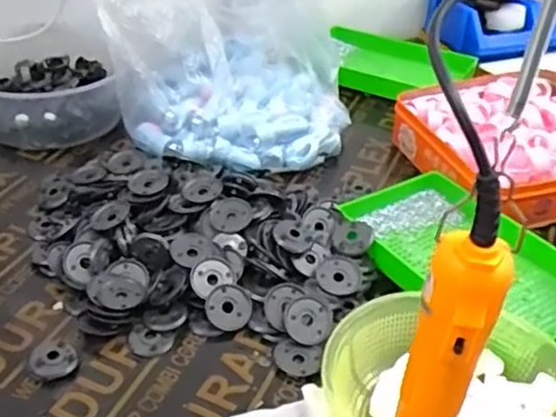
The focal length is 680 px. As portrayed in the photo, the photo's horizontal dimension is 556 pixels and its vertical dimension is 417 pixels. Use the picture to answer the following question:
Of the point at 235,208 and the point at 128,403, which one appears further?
the point at 235,208

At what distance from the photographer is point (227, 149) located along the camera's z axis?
2.663ft

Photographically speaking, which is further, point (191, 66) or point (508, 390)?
point (191, 66)

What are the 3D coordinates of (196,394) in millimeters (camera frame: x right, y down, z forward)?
(-68, 155, 568)

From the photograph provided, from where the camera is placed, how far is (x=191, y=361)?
23.61 inches

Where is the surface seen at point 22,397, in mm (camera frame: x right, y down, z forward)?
(-211, 157, 555)

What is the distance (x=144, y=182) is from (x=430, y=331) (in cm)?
45.7

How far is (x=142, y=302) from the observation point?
0.624 metres

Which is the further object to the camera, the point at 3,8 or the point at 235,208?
the point at 3,8

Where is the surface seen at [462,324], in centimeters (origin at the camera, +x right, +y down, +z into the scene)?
(8.3, 5.3, 31.7)

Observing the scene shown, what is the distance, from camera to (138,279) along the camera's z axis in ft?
2.122

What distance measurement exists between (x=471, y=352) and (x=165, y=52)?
59.9 cm

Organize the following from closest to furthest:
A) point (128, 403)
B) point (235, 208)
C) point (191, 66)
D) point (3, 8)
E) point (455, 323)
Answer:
point (455, 323) → point (128, 403) → point (235, 208) → point (191, 66) → point (3, 8)

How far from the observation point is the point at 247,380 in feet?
1.914

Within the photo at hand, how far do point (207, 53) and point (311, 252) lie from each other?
28.8 centimetres

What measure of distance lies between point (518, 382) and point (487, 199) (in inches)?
12.54

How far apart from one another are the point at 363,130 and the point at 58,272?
470mm

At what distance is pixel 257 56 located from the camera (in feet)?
3.077

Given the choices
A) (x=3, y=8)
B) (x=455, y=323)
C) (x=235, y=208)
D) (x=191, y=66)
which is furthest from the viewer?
(x=3, y=8)

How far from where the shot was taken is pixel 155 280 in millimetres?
647

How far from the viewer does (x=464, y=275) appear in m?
0.309

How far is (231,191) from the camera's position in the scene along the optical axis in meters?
0.729

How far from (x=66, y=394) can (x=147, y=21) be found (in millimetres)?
441
